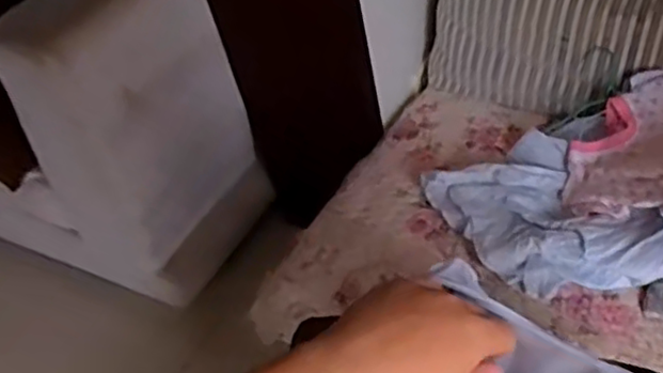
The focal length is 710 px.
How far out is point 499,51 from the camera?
1338mm

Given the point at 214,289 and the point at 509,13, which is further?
the point at 214,289

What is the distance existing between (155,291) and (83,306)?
65.3 cm

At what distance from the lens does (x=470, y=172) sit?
1191 mm

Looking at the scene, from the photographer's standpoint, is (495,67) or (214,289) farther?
(214,289)

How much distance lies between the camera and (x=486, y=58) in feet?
4.484

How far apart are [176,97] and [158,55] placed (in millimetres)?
125

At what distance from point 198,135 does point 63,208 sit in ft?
1.070

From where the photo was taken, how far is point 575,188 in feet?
3.785

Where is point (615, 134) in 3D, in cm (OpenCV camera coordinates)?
(48.2, -8.9, 113.9)

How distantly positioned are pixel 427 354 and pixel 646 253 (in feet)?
2.411

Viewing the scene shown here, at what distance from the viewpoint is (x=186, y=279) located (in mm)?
1627

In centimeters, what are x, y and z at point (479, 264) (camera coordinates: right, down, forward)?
(23.5, 12.3, 109.7)

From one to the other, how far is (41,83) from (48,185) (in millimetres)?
352

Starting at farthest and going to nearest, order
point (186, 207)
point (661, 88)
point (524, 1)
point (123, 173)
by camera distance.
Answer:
point (186, 207) > point (123, 173) > point (524, 1) > point (661, 88)

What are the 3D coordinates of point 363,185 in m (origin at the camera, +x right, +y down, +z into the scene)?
(0.062, -0.003, 1.288)

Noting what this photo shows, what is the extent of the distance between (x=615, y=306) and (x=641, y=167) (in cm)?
23.1

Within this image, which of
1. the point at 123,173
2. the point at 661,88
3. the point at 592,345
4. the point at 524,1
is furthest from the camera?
the point at 123,173

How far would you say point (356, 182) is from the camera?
4.291ft

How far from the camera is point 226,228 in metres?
1.636

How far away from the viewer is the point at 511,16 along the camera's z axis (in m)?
1.295

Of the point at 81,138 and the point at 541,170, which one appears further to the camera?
the point at 81,138

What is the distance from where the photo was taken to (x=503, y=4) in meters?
1.301
